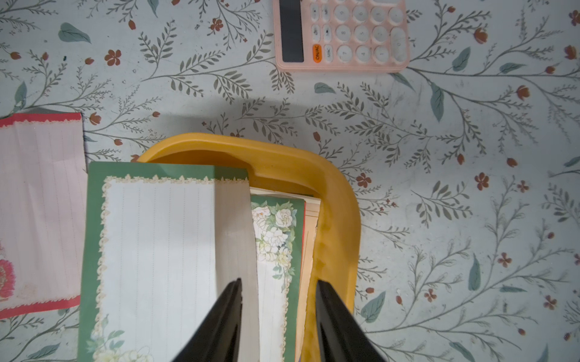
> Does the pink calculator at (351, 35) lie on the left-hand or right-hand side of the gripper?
right
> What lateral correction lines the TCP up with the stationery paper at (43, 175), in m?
0.230 meters to the left
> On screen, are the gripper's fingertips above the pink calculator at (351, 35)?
no
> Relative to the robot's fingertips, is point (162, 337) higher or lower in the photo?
lower
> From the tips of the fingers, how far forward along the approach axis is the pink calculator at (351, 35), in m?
0.184 meters
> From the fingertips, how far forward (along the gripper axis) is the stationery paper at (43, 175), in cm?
11.0 centimeters
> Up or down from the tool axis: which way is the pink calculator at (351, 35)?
up
